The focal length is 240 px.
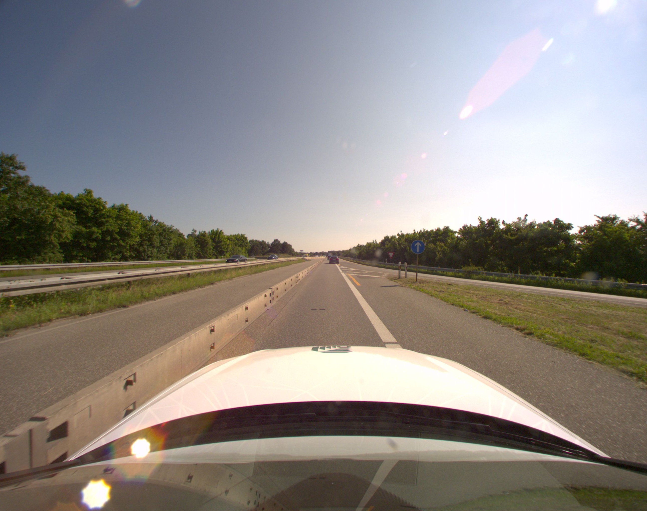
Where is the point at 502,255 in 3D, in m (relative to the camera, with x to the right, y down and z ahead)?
(17.74, 0.15, 24.63)

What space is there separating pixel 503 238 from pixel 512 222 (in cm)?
224

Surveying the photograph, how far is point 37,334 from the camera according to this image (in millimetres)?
4877

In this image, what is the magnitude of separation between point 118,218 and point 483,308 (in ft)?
121

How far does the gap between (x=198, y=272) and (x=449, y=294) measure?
13545 millimetres

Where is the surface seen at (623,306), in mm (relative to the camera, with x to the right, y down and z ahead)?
(8763, 1518, 7172)

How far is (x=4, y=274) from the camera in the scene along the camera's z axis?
15.9m

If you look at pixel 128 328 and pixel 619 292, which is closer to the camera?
pixel 128 328

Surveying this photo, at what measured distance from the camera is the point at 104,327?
17.3 ft

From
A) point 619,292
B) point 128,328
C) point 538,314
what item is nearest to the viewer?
point 128,328

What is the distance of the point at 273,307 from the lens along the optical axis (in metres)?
7.14

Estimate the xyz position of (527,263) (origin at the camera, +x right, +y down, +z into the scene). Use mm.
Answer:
(18457, 843, 22353)

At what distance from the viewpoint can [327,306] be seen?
23.4 ft

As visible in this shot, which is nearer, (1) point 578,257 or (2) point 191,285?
(2) point 191,285

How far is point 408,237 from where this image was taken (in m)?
44.6

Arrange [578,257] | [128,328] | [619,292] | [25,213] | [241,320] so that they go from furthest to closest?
[25,213], [578,257], [619,292], [128,328], [241,320]

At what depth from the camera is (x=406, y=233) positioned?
151 feet

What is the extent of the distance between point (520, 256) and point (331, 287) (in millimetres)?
21336

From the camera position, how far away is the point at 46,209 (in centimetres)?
2469

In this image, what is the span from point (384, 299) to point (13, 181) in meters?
30.4

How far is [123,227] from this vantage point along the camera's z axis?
28268 mm

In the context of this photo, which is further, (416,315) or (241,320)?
(416,315)

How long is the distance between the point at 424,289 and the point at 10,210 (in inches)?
1240
